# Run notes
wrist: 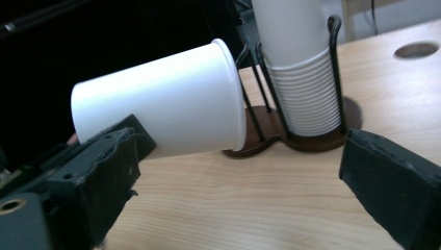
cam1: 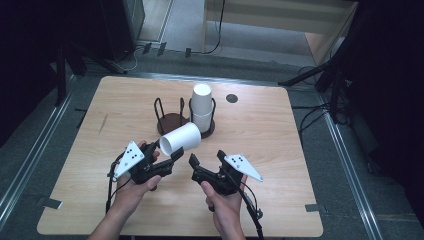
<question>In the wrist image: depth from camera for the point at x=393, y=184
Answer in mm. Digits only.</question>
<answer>66</answer>
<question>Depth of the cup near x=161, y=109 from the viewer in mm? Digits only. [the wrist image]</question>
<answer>125</answer>
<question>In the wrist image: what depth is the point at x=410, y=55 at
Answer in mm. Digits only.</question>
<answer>334</answer>
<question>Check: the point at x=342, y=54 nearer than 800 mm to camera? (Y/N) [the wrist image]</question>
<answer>Y</answer>
